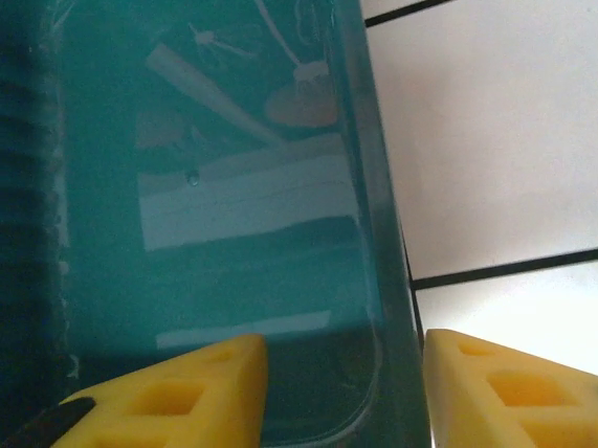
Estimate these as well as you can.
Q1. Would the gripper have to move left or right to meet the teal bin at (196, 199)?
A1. left

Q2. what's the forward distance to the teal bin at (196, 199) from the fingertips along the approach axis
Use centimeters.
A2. approx. 8.2 cm

